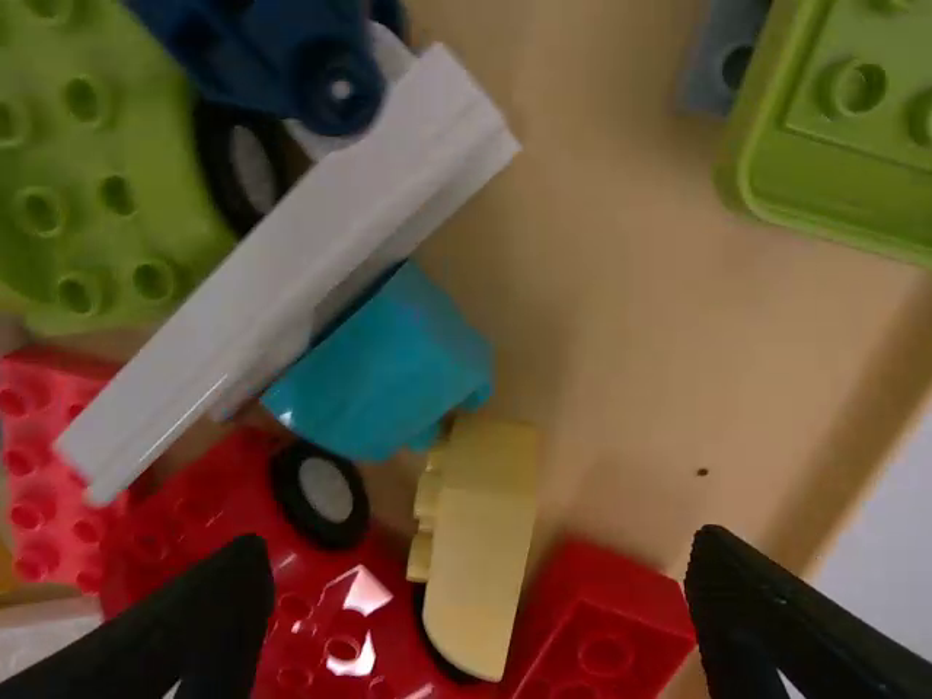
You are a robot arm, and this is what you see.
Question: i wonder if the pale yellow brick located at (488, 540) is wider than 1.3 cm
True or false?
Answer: true

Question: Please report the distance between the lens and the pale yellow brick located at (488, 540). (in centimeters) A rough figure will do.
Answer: 11 cm

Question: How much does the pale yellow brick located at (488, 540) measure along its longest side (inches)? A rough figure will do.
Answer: 2 in

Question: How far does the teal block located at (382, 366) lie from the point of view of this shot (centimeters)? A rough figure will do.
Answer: 11 cm

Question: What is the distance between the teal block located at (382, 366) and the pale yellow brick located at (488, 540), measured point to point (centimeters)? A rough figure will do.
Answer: 4 cm

